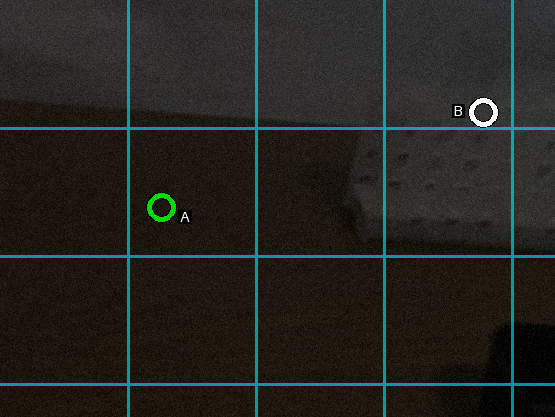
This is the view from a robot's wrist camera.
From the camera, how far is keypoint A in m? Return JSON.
{"result_m": 0.497}

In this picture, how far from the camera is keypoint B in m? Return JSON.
{"result_m": 0.492}

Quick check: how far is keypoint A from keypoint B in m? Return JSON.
{"result_m": 0.207}

